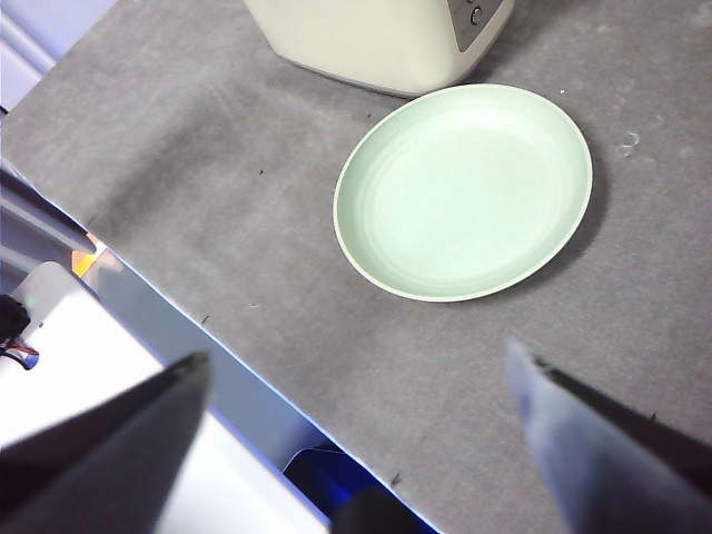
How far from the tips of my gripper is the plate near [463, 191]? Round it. about 0.30m
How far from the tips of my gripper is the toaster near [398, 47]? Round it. about 0.34m
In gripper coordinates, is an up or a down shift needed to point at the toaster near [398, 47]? up
